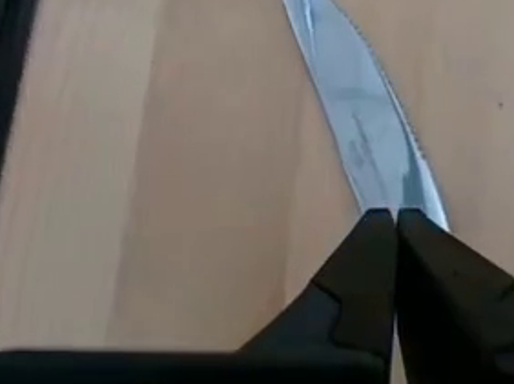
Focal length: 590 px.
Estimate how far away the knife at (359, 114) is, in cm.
15.1
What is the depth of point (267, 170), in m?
0.15
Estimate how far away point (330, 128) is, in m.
0.15
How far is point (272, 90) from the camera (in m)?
0.16
